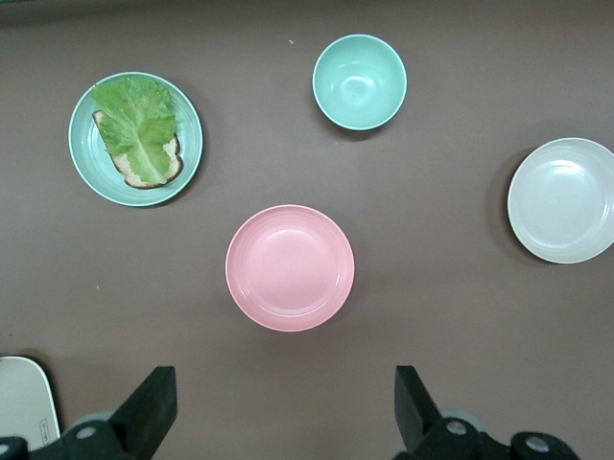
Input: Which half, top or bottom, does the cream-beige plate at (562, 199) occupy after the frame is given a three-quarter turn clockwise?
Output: top
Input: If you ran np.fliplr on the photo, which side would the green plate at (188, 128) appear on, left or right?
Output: right
